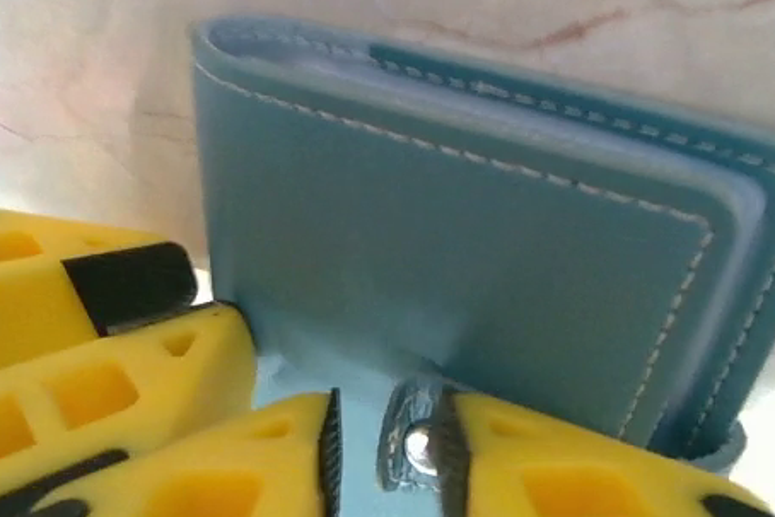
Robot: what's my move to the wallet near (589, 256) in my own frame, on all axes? right 0.9 inches, up 1.3 inches, back 0.2 inches
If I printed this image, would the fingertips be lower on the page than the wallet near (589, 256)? yes
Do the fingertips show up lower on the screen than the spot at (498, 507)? no
